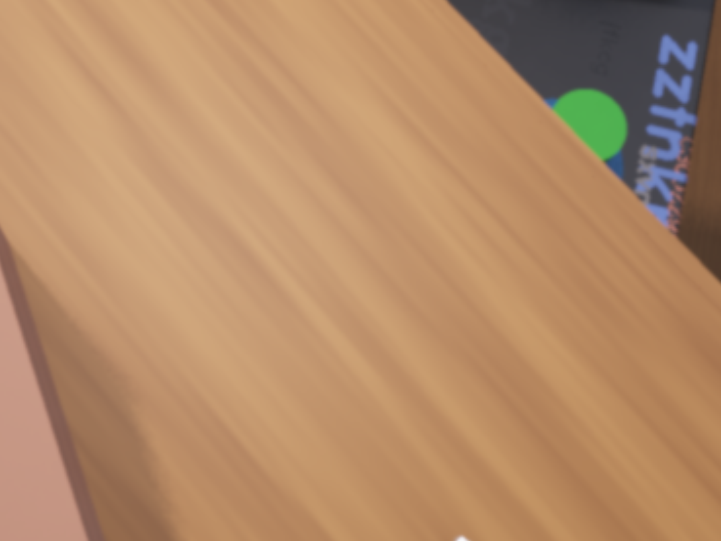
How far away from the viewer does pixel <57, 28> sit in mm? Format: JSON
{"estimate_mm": 282}
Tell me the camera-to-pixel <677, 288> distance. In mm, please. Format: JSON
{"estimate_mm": 285}
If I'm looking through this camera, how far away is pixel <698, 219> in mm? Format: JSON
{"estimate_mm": 1335}
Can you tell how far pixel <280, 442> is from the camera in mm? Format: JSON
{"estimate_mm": 268}
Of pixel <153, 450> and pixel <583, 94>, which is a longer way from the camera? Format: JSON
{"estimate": "pixel <583, 94>"}
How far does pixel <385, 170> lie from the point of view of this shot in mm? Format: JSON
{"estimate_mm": 283}
